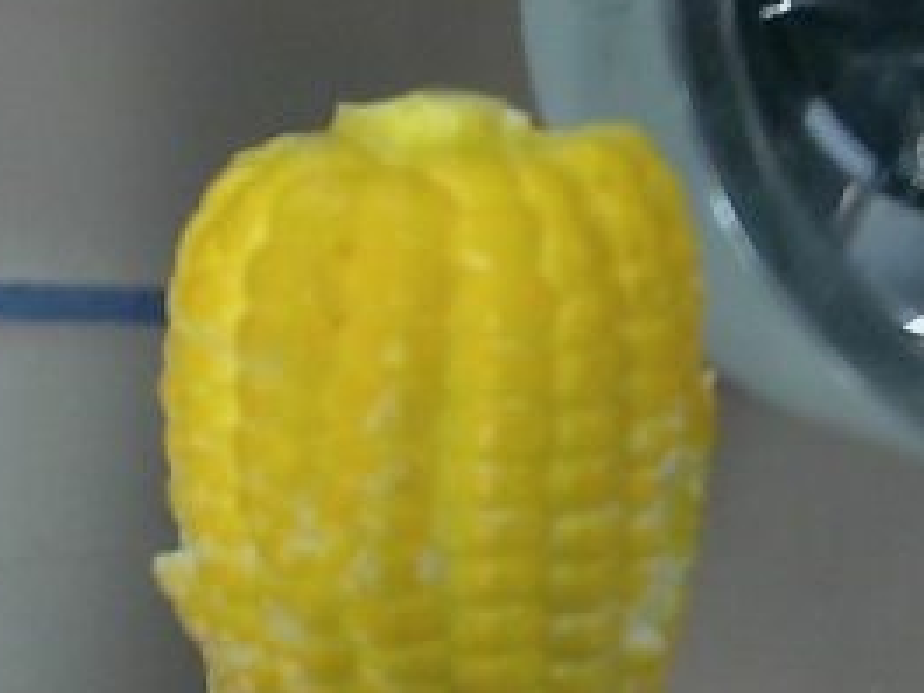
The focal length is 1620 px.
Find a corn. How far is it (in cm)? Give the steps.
Pixel: (435, 386)
Edges: (162, 584), (680, 594)
Size in pixels = sqrt((680 - 162)^2 + (594 - 584)^2) = 518 px
Physical size: about 4.8 cm
Depth = focal length * physical size / size in pixels = 1620 * 4.8 / 518 = 15.0 cm
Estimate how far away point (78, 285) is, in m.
0.446
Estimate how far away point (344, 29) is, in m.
0.445
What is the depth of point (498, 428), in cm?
13.8
